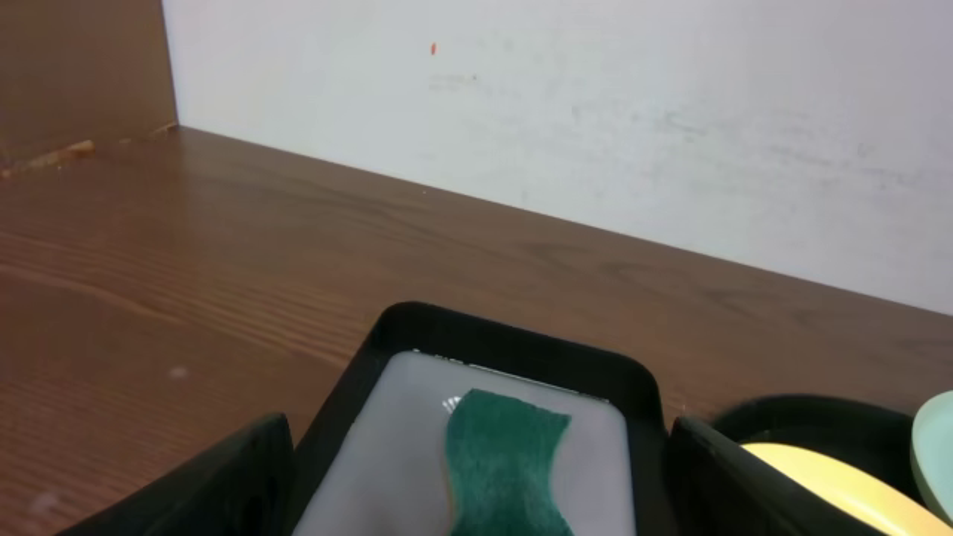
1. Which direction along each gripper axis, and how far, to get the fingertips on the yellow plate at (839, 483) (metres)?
0.22 m to the right, 0.18 m down, 0.14 m forward
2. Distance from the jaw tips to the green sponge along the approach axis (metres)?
0.13 m
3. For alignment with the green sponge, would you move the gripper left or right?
Right
